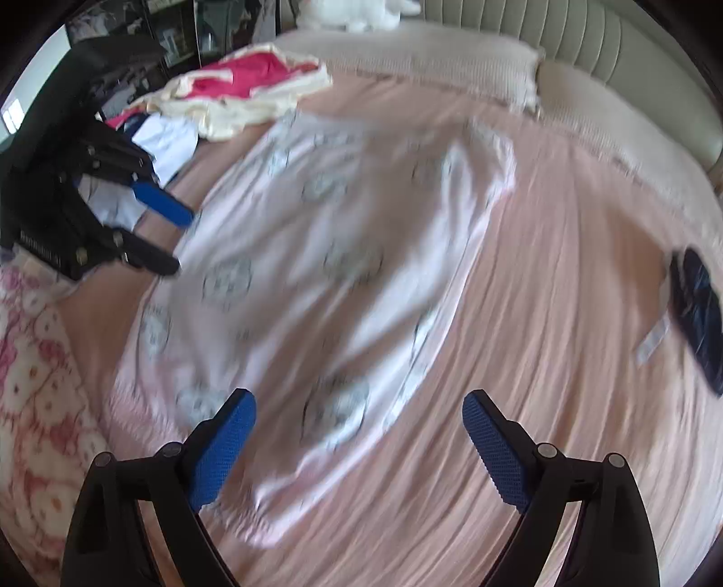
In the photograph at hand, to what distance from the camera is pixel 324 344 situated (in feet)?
0.525

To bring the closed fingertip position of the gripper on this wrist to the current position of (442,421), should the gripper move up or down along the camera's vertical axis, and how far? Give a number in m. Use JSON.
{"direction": "down", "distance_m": 0.025}

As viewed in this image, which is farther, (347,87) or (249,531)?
(347,87)

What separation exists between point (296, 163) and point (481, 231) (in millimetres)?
179

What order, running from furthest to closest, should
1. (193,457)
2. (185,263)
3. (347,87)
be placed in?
(347,87) → (185,263) → (193,457)

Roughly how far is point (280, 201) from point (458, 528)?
26.7 centimetres

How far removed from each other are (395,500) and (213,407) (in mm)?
119

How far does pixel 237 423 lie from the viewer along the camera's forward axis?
87 millimetres

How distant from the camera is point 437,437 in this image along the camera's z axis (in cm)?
14.2

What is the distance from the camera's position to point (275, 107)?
0.905 ft

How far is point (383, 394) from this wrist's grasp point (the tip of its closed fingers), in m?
0.018

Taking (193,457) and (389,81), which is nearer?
(193,457)

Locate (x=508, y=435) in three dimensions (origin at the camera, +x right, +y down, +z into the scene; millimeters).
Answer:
(45, 38, 72)

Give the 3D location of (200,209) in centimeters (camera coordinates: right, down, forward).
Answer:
(-14.1, -9.0, 20.3)

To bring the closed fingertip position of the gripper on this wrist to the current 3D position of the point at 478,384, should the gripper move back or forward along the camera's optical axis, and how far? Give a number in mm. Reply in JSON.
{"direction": "forward", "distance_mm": 24}

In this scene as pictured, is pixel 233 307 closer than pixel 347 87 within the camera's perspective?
Yes

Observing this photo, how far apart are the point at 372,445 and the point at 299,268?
0.120m

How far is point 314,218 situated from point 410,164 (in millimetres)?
104

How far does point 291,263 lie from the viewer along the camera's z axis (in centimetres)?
18.5

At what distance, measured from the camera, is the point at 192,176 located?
0.798 feet

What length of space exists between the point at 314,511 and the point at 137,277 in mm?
238

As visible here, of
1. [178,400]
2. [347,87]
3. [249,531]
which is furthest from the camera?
[347,87]

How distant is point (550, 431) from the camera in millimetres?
137

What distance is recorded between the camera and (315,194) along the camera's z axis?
0.702 ft

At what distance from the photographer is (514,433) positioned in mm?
72

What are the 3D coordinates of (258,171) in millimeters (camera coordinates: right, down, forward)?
(-100, -137, 234)

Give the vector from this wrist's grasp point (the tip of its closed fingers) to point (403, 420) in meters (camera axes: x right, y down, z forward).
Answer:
(0.022, 0.023, 0.017)
